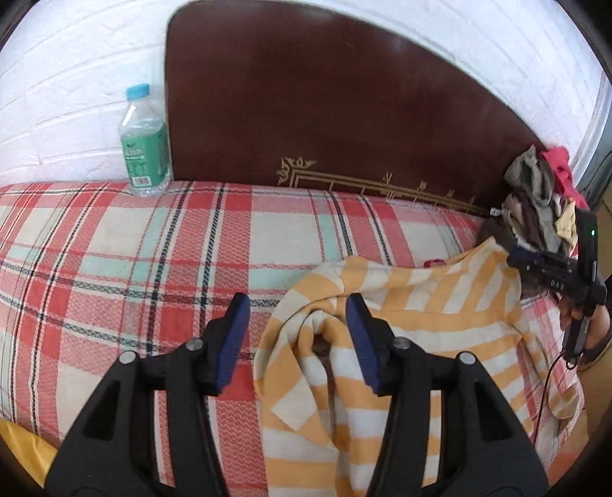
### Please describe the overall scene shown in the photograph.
The view looks past two black gripper fingers onto a bed covered in red, white and green plaid fabric, where a yellow-and-white striped cloth lies crumpled. A clear bottle with a green label and blue cap stands near a dark brown headboard with gold decoration, in front of a white brick-patterned wall. At the right, a hand is visible beside a black device, with a pile of assorted fabrics behind it.

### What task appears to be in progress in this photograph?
A striped garment or cloth on a bed appears to be being handled, possibly in order to fold or tidy it.

### What's the distance from my viewpoint to point (x=305, y=375) (cm)? Answer in a sentence.
It's about 14.9 centimeters away.

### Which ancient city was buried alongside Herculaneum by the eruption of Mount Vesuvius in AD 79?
Pompeii

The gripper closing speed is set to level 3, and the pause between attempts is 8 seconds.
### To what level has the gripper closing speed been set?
The gripper closing speed has been set to level 3.

### Estimate how far the headboard at (x=325, y=115) lies from the plaid bedspread at (x=134, y=268) in the physical scene. Measure in cm. Tell me briefly.
Close to 27.5 centimeters.

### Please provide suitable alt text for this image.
A black two-fingered gripper is positioned over a yellow-and-white striped cloth on a plaid-covered bed, with a plastic bottle standing near the dark headboard.

